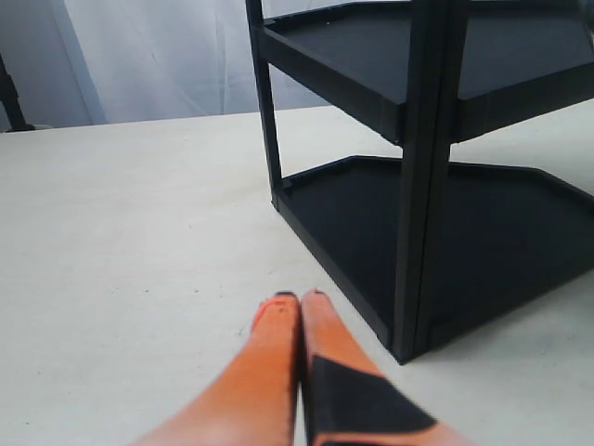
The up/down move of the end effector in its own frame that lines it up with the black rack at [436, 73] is 2 in up.
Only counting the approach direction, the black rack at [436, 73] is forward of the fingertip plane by 4 in.
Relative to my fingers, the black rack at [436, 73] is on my right.
